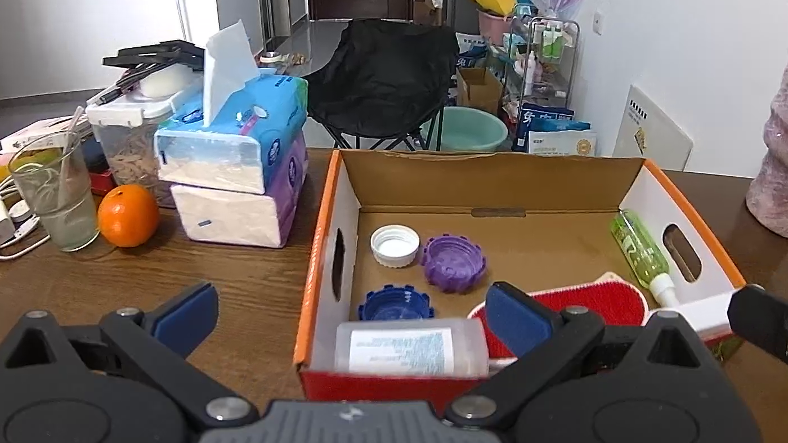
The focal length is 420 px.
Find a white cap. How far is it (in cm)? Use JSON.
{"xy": [663, 285], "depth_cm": 27.9}
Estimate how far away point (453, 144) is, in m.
1.79
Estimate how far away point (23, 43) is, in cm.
259.4
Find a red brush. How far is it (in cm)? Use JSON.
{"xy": [609, 295], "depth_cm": 23.5}
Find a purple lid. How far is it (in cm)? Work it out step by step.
Position in the image: (453, 263)
Endpoints: (425, 245), (478, 280)
Span in the image = √((478 - 425)² + (280 - 245)²) = 64 px
Physical span ≈ 5.2 cm
Depth = focal length · physical span / span in the image = 420 · 5.2 / 64 = 34.1 cm
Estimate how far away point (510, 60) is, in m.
2.04
